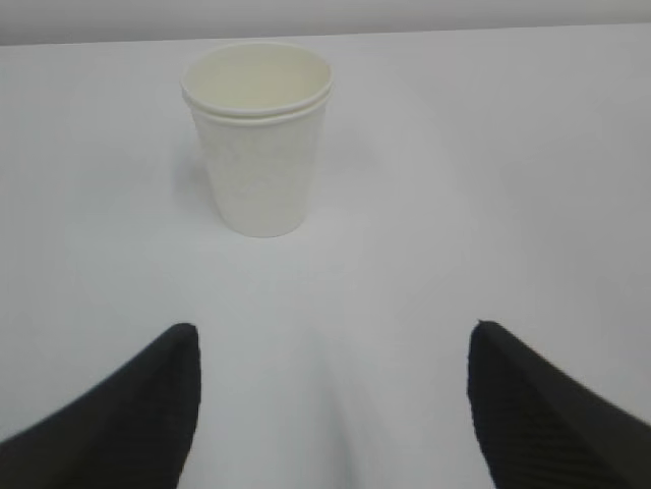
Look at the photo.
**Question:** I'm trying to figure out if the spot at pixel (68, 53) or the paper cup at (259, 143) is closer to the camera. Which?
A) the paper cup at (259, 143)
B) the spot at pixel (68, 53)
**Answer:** A

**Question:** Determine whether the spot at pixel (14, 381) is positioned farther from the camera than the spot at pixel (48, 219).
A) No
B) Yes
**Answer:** A

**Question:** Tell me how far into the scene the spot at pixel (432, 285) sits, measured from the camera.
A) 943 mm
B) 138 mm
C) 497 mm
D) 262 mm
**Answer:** D

